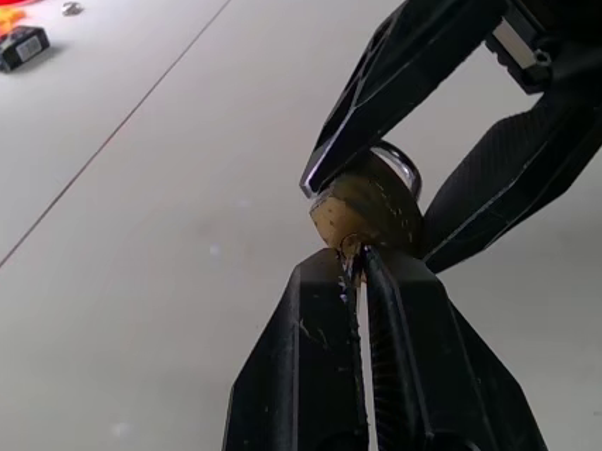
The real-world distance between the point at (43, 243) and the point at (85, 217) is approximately 2.4 centimeters.
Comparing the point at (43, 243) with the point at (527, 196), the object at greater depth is the point at (43, 243).
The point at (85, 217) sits 28.6 centimeters from the camera.
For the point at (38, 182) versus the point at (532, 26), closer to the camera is the point at (532, 26).
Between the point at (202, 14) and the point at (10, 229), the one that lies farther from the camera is the point at (202, 14).
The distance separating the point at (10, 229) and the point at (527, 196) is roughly 26.0 centimeters.
